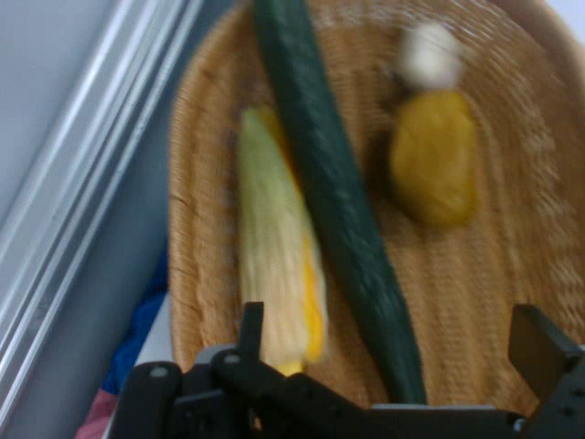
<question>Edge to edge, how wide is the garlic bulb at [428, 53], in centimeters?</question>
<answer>About 4.2 cm.</answer>
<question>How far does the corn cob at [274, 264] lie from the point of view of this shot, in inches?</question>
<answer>13.7 in.</answer>
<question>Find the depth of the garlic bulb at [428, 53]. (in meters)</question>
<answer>Approximately 0.375 m.</answer>
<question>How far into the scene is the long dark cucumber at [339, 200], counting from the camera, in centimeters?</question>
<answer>34.0 cm.</answer>
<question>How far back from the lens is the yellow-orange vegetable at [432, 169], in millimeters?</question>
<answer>That's 355 mm.</answer>
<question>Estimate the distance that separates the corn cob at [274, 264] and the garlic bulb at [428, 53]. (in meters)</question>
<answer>approx 0.176 m</answer>
